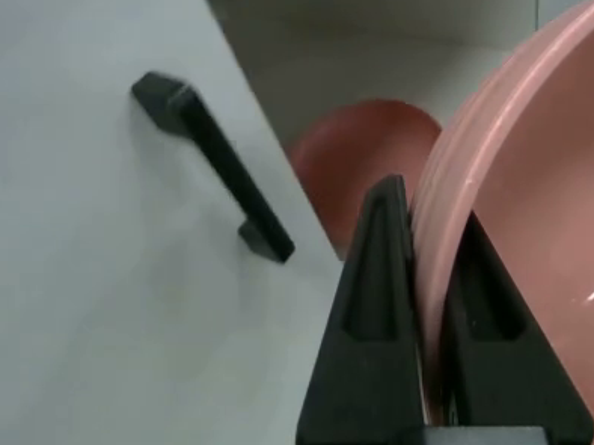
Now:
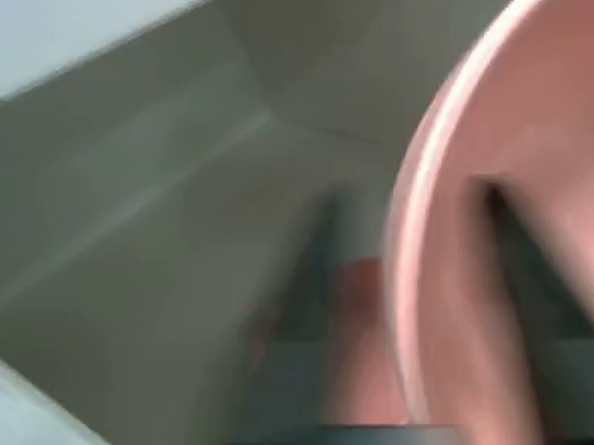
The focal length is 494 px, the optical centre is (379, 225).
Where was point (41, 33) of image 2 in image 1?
out of view
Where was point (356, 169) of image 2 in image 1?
[324, 50]
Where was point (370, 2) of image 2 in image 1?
out of view
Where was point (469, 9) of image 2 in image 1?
out of view
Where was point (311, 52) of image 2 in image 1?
out of view
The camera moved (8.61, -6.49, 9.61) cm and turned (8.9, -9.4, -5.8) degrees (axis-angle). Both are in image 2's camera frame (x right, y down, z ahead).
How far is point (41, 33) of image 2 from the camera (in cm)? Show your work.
Match in image 1: out of view, so can't triangulate
Estimated depth ~ 12.5 cm
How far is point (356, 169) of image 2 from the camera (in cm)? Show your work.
Match in image 1: (324, 50)
Lens distortion: small
Without the rotation = (324, 50) rotated by (-8.9, 9.4, 5.8) degrees = (419, 132)
Shift in x = 419 - 356 = 63 px
Pixels from centre = 419 - 379 = 40 px
Depth = (focal length * move right - pixels from centre * move ahead) / shift = (494 * 8.61 - 40 * 9.61) / 63 = (4253.34 - 384.4) / 63 = 3868.94 / 63 = 61.4 cm
